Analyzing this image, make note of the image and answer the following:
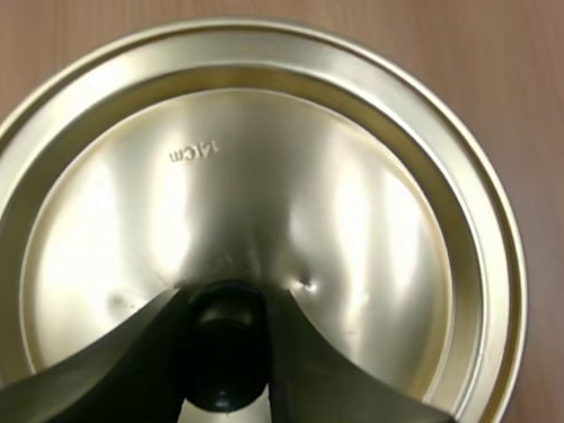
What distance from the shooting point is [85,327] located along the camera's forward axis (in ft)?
0.50

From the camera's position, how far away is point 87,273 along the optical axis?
152 mm

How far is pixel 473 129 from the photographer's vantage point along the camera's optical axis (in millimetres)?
339

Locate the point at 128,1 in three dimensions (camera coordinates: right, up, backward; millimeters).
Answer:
(-128, 174, -353)

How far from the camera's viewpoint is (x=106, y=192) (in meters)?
0.15

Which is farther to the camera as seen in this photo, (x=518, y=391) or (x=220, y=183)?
(x=518, y=391)

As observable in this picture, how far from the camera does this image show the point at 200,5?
1.160ft

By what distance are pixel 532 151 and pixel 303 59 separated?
267 millimetres

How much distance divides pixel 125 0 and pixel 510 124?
0.33 metres

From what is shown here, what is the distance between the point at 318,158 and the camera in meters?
0.15

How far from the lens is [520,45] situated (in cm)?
35.2

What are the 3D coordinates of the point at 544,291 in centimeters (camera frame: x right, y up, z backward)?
(19.0, -5.8, -32.0)

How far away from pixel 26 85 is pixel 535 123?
1.325 feet

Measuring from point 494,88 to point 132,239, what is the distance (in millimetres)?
313

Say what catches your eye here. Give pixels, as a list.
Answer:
- black knob (226, 359)

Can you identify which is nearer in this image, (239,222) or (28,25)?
(239,222)

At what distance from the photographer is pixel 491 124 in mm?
340

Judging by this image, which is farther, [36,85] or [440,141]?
[36,85]
